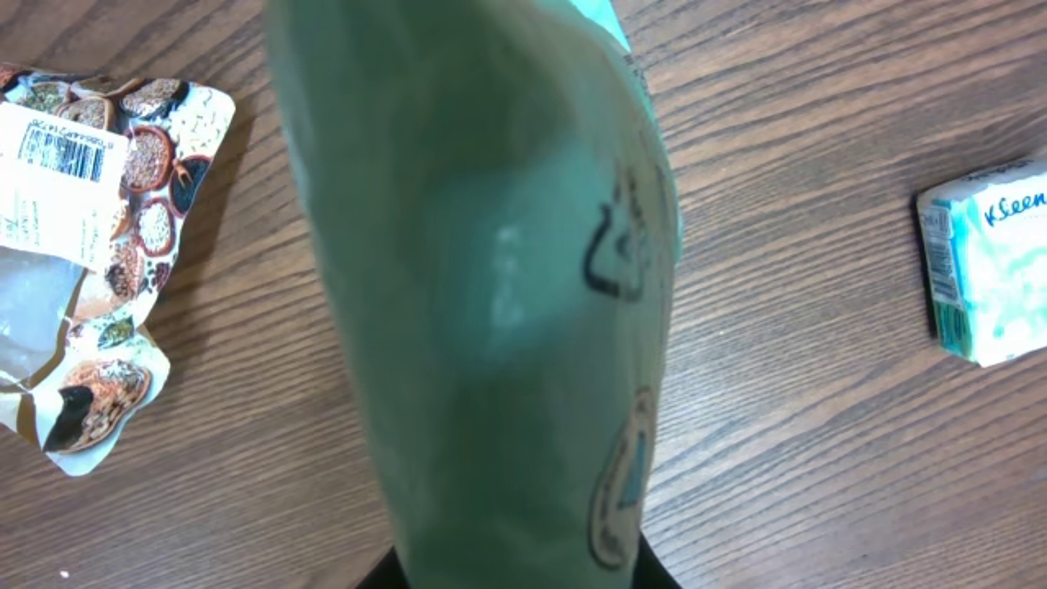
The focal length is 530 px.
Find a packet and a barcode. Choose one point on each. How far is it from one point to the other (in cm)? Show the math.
Packet: at (110, 139), depth ≈ 17.4 cm
Barcode: at (49, 149), depth ≈ 17.1 cm
Difference across the image ≈ 1.8 cm
Depth difference = 17.4 - 17.1 = 0.3 cm
Distance = sqrt(difference across the image^2 + depth difference^2) = sqrt(1.8^2 + 0.3^2) = 1.8 cm
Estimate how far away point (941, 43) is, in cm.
20.4
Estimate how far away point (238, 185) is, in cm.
21.2
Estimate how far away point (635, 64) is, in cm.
20.3
